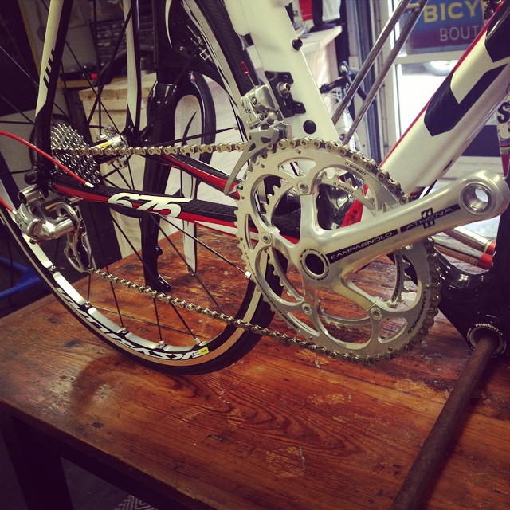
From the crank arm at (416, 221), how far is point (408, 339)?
approx. 11.2 cm
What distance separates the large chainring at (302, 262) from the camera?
approx. 81.7 cm
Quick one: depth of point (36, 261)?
approx. 110.0 cm
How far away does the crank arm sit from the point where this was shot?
approx. 73.7 cm
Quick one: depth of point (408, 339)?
approx. 78.8 cm
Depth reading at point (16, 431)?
approx. 105.5 cm
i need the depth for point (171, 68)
approx. 101.2 cm
